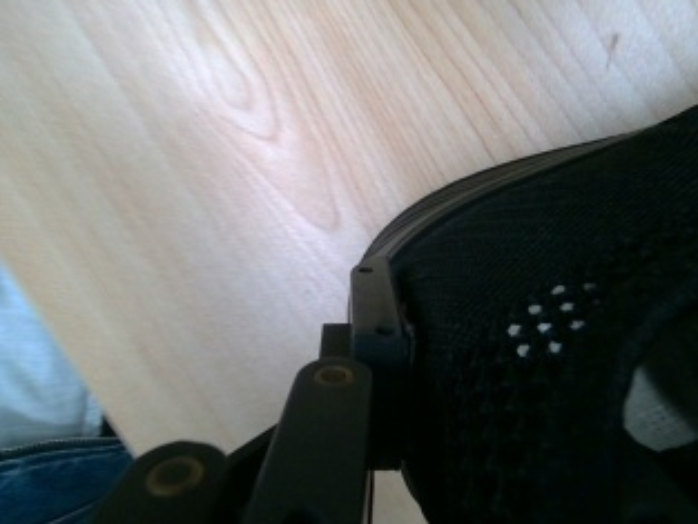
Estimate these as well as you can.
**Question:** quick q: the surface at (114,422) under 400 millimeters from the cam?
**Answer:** Yes.

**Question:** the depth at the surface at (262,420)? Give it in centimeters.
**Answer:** Roughly 18.1 centimeters.

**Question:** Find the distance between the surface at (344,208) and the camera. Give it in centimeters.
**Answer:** Roughly 16.3 centimeters.

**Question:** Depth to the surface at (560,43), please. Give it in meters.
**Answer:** Roughly 0.143 meters.

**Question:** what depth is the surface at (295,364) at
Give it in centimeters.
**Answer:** Roughly 17.5 centimeters.

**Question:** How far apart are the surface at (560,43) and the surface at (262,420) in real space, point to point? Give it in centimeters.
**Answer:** Roughly 16.2 centimeters.

